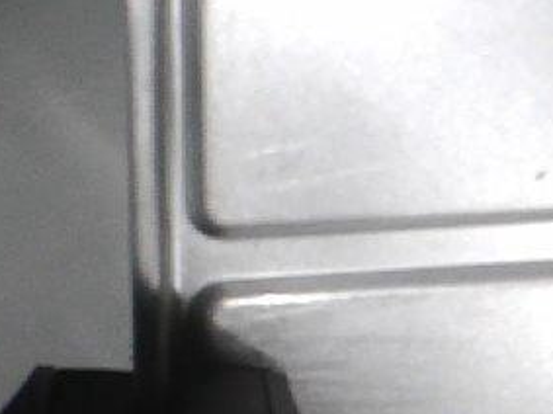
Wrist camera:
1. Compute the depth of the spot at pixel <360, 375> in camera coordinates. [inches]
5.2 in.
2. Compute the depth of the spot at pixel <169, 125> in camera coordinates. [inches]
4.4 in.
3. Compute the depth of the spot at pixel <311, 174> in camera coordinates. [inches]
4.6 in.
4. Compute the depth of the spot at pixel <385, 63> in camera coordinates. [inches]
4.7 in.
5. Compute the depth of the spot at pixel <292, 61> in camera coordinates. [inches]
4.5 in.
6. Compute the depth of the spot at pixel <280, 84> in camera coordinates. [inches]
4.5 in.
